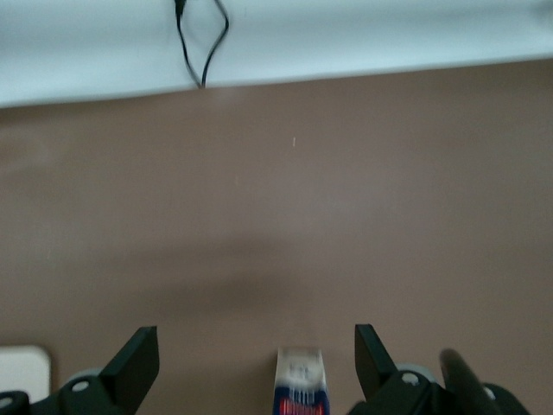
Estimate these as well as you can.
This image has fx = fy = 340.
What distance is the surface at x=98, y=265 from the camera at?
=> 588mm, roughly.
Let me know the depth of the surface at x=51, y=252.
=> The depth is 591mm.
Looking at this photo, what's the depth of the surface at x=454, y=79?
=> The surface at x=454, y=79 sits about 593mm away.
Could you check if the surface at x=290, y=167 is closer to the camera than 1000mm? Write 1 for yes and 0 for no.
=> 1
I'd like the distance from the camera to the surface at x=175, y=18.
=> 602mm from the camera.
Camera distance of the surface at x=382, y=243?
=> It's roughly 581mm from the lens.
